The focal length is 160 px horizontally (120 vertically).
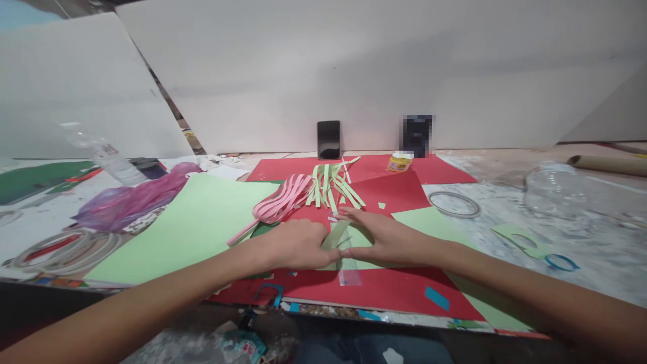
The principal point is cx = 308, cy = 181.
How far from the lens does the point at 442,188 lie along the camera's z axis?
37.5cm

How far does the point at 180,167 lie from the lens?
0.459 m

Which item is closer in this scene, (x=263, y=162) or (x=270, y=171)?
(x=270, y=171)

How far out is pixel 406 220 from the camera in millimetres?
301

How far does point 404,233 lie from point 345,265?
10.6 centimetres

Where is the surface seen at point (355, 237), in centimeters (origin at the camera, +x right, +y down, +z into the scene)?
(8.2, 13.2, 28.2)

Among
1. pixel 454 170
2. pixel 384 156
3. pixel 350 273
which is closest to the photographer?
pixel 350 273

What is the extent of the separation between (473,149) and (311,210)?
0.615 meters

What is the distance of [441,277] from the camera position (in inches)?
8.38

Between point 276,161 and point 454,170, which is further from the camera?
point 276,161

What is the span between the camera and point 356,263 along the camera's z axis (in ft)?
0.790

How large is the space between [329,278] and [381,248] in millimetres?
92

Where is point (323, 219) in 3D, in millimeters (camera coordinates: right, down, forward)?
(30, 100, 316)

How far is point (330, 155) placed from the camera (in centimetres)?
54.4

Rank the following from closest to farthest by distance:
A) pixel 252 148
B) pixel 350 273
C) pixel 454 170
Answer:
1. pixel 350 273
2. pixel 454 170
3. pixel 252 148

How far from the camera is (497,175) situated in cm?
40.7

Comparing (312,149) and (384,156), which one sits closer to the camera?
(384,156)

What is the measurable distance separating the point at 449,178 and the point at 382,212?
24.4 centimetres

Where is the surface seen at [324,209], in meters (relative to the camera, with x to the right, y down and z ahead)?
(0.034, 0.083, 0.343)

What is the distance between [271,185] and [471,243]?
1.392 ft

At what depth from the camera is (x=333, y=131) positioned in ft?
1.705

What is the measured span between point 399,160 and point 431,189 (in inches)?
4.96

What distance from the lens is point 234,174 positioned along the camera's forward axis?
0.507 metres
